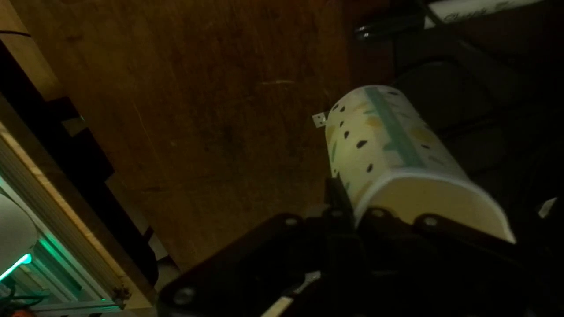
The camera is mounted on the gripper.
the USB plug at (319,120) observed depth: 12.1 inches.
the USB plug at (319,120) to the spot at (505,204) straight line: 8.6 inches.
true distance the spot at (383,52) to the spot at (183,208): 11.6 inches.
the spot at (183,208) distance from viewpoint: 16.1 inches.
